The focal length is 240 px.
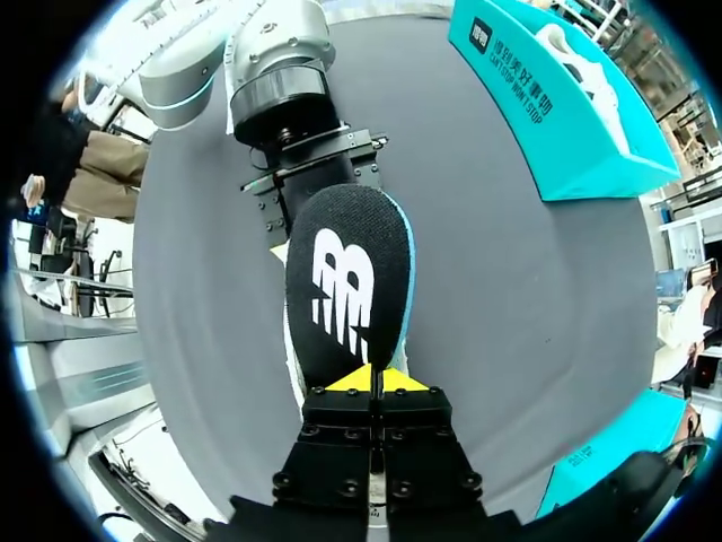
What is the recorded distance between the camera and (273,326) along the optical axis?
0.24 m

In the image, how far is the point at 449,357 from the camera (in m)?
0.23

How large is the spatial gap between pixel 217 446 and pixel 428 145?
51.2 cm

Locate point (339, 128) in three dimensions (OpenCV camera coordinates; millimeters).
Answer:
(-31, -118, 158)

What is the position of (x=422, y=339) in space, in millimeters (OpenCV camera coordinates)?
(44, 61, 230)

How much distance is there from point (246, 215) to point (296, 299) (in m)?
0.18

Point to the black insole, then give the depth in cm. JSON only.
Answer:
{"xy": [344, 282], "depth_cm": 11.4}

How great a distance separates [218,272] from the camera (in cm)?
24.2

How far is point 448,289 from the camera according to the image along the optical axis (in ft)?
0.76

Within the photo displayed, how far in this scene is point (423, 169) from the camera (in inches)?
9.45

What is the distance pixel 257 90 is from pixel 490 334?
28.5cm

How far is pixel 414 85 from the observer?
248 millimetres

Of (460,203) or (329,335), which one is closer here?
(329,335)

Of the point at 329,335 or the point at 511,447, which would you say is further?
the point at 511,447

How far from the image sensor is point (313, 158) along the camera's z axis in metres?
0.17

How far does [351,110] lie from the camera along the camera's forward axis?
0.816ft

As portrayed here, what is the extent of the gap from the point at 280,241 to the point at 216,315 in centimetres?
14.9
